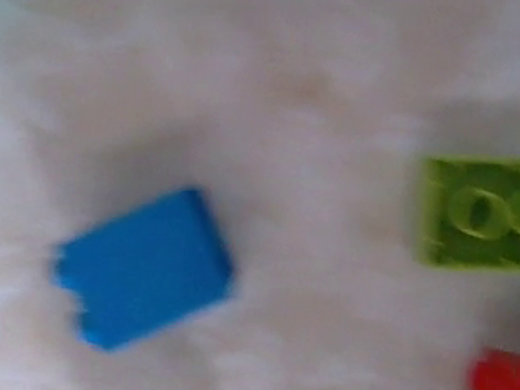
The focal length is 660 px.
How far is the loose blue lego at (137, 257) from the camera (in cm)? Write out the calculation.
Real size ≈ 3.1 cm
Edges: (119, 216), (168, 324)
Apparent size = sqrt((168 - 119)^2 + (324 - 216)^2) = 119 px
Depth = focal length * real size / apparent size = 660 * 3.1 / 119 = 17.2 cm
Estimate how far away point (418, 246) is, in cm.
20.4
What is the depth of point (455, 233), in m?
0.19
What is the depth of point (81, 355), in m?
0.20
